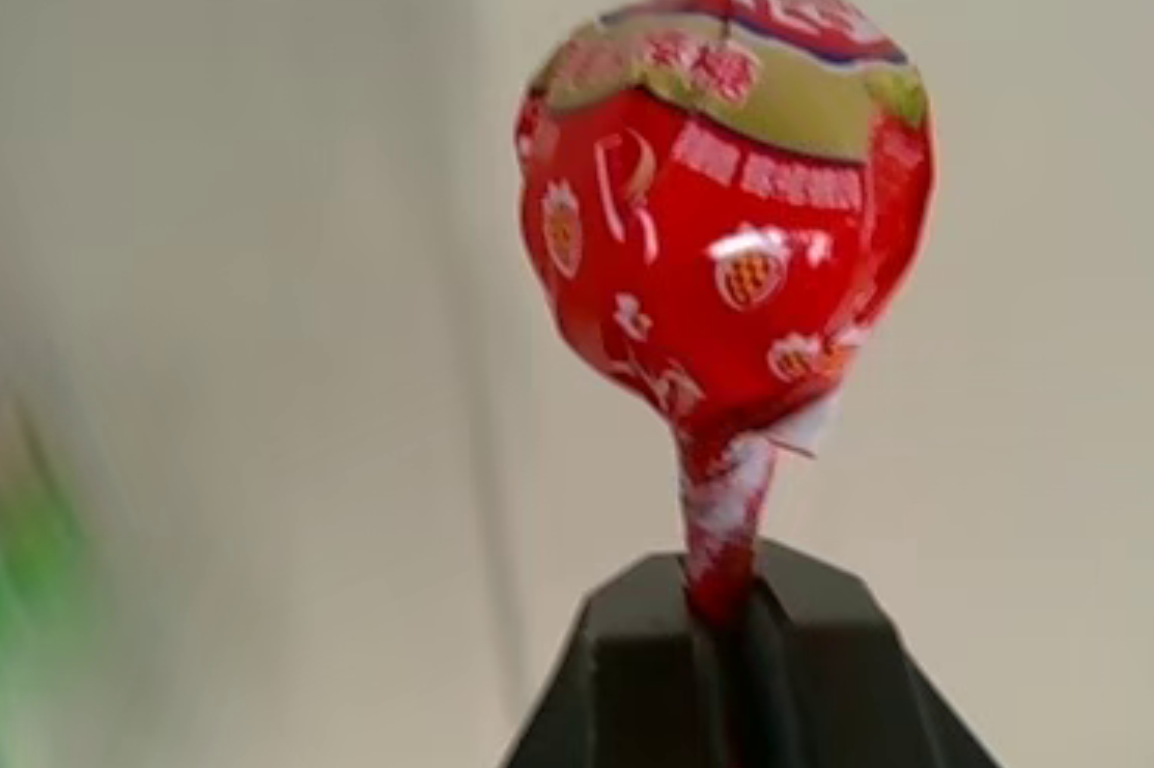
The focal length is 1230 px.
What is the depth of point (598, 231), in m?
0.080
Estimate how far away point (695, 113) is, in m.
0.078
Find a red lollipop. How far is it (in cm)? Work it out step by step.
Pixel: (726, 132)
Edges: (523, 183), (855, 347)
Size in pixels = √((855 − 523)² + (347 − 183)²) = 370 px
Actual size ≈ 2.5 cm
Distance = focal length × actual size ÷ size in pixels = 1230 × 2.5 ÷ 370 = 8.3 cm
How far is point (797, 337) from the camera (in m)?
0.080
